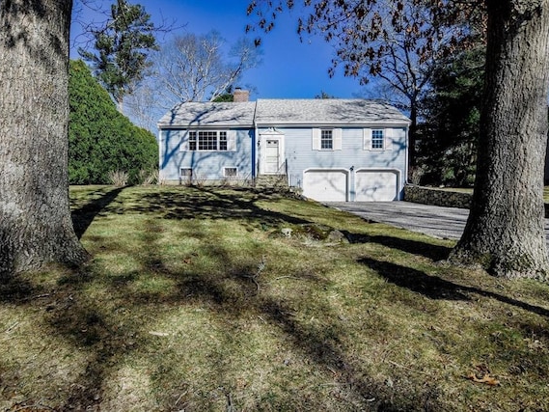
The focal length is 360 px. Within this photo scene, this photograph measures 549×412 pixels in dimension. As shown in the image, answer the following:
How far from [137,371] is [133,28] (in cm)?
760

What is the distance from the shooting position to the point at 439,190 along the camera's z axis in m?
16.6

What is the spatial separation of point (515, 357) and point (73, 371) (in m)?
2.83

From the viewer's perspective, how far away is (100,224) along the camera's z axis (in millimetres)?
5664

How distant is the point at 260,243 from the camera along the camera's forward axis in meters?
5.05

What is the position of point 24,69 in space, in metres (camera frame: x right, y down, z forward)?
(-2.35, -1.28, 3.32)

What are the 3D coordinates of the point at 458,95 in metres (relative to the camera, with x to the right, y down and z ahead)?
(10.62, -6.40, 20.58)

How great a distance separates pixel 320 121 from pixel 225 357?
1860 cm

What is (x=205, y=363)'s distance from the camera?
230cm

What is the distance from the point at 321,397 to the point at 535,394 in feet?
4.01

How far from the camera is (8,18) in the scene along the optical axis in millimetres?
3318

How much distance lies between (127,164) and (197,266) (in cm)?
1577

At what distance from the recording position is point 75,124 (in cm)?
1421

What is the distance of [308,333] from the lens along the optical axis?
2.68m

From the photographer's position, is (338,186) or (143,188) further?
(338,186)

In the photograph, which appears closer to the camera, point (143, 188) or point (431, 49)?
point (431, 49)

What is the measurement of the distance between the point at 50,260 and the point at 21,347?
4.20 feet

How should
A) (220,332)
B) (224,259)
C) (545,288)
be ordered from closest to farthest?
(220,332) → (545,288) → (224,259)

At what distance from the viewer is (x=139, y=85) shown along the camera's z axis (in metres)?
29.1

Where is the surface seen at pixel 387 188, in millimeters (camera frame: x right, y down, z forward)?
(6406, -987, 20249)

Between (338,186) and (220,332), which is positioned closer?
(220,332)

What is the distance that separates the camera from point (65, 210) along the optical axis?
12.0 ft

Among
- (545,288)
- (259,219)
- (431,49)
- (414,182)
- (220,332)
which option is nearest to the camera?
(220,332)
